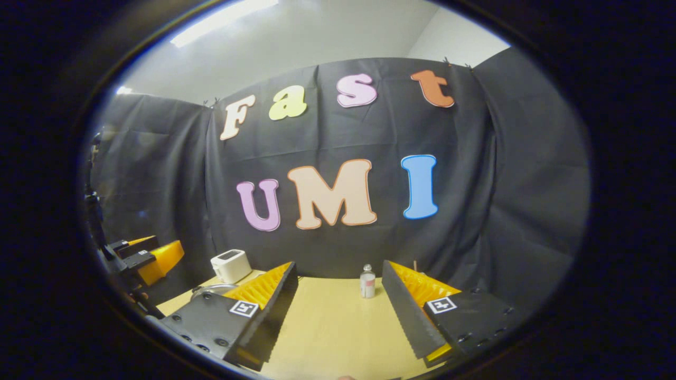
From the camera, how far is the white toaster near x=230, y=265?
674 mm from the camera.

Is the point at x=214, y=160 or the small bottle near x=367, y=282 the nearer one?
Should be the small bottle near x=367, y=282.

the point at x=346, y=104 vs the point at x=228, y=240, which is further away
The point at x=228, y=240 is the farther one.

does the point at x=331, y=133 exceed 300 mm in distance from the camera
Yes

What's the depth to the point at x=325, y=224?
I'd say 745 mm.

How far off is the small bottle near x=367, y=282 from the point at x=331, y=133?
Around 718 mm.

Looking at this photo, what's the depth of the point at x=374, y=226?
Roughly 713 mm from the viewpoint.

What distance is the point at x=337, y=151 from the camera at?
About 702 mm.

